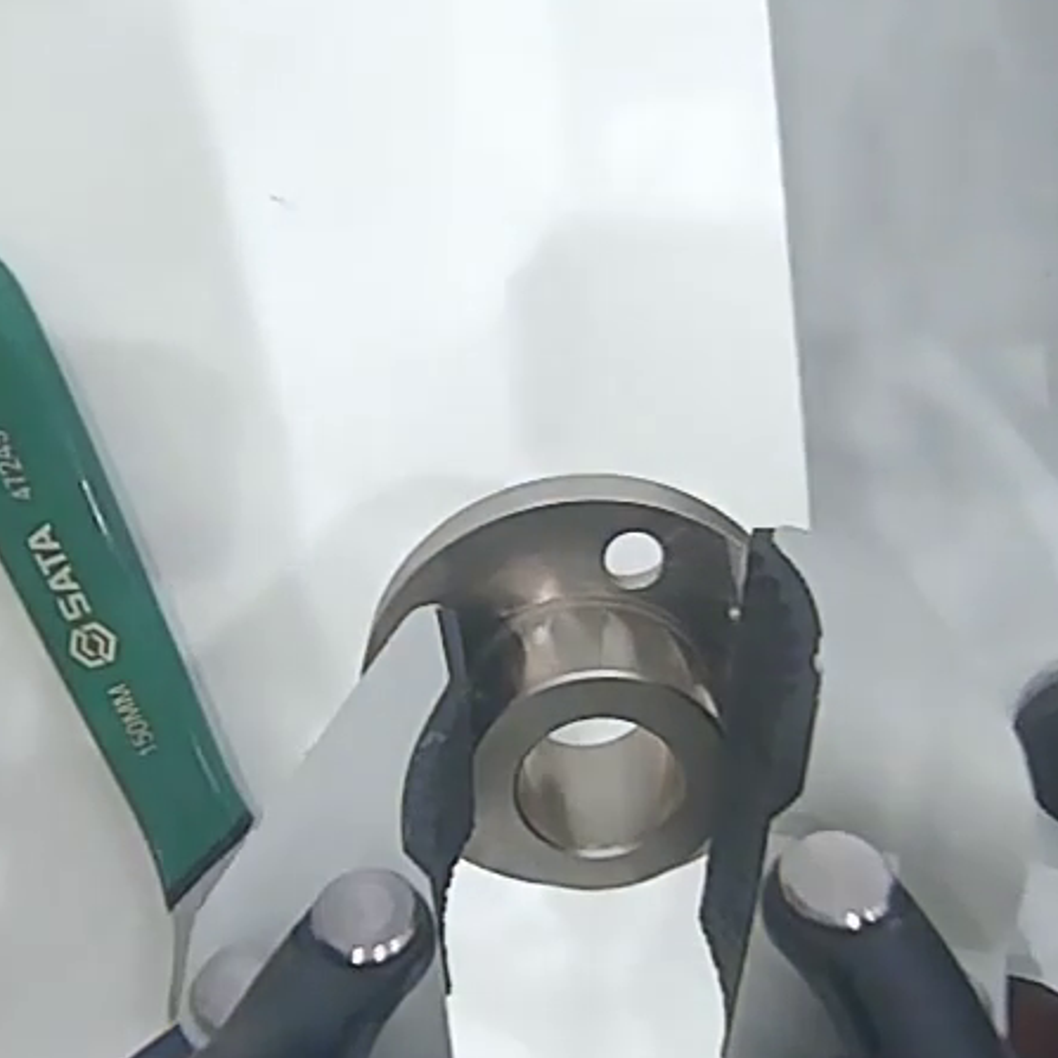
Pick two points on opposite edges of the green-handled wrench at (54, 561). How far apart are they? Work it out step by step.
Physical size ≈ 2.0 cm
Edges: (11, 582), (129, 526)
Apparent size = √((129 − 11)² + (582 − 526)²) = 131 px
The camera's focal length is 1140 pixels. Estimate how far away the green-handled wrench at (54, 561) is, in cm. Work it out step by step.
Distance from the camera = focal length × physical size ÷ apparent size = 1140 × 2.0 ÷ 131 = 17.4 cm
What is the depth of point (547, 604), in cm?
12.9
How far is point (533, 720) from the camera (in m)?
0.124
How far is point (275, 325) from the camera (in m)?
0.182
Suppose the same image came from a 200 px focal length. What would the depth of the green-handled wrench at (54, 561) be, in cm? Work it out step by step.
Distance from the camera = focal length × physical size ÷ apparent size = 200 × 2.0 ÷ 131 = 3.1 cm
